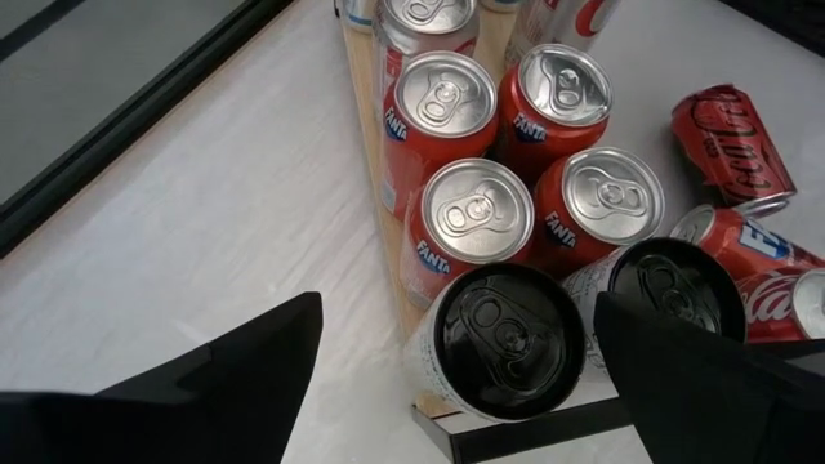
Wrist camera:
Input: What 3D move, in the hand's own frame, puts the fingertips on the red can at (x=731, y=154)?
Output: The three-part move needed to put the fingertips on the red can at (x=731, y=154) is 26.3 centimetres to the right, 0.0 centimetres up and 26.6 centimetres forward.
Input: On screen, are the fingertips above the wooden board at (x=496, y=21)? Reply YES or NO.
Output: NO.
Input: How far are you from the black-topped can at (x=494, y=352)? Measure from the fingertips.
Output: The Euclidean distance from the gripper fingertips to the black-topped can at (x=494, y=352) is 4.5 centimetres.
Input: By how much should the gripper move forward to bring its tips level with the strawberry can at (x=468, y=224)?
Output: The forward distance from the fingertips along the tool axis to the strawberry can at (x=468, y=224) is 8.8 centimetres.
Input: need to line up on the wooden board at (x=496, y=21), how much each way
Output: The end effector points straight at the wooden board at (x=496, y=21) after shifting 6.6 centimetres to the right and 11.3 centimetres up.
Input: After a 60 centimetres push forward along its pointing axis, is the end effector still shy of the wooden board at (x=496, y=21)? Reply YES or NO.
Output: NO
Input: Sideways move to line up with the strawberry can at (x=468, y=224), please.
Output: The lateral shift required before the jaws line up with the strawberry can at (x=468, y=224) is 1.4 centimetres to the right.
